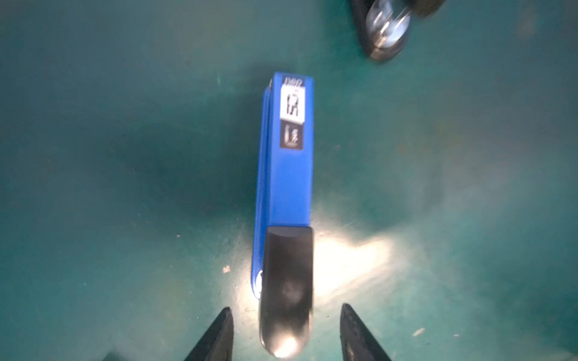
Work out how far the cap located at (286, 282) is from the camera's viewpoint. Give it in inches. Looks like 4.1 in.
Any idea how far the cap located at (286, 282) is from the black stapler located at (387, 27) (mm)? They're about 168 mm apart.
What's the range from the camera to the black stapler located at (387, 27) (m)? Looks like 0.139 m.
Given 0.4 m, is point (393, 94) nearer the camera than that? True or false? True.
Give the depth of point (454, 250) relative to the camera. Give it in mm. I'd say 185 mm.
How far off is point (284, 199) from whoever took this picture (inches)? I'd estimate 4.5 in.
